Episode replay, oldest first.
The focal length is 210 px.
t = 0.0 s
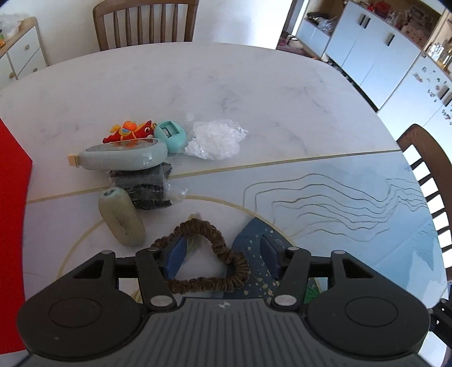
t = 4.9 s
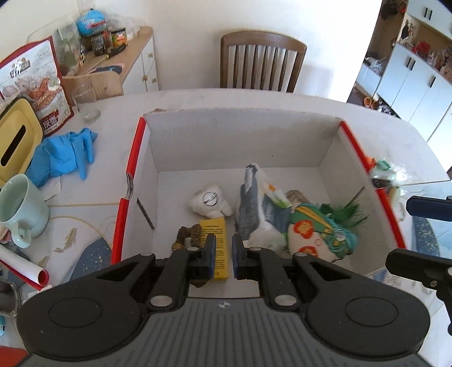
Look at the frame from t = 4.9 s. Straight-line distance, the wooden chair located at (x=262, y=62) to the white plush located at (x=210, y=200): 39.7 inches.
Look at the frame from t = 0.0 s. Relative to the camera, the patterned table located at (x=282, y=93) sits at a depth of 11.6 inches.
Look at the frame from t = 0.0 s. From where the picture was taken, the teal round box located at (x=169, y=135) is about 8.1 inches away.
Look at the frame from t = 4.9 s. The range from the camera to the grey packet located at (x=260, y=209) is 8.3 inches.
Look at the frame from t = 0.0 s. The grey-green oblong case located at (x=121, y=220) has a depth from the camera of 5.4 inches.
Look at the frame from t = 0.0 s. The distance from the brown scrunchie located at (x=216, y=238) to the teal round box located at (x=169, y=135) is 4.5 inches.
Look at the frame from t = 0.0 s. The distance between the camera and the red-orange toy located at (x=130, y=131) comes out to 7.8 inches.
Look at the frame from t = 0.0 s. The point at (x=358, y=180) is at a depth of 9.4 inches.
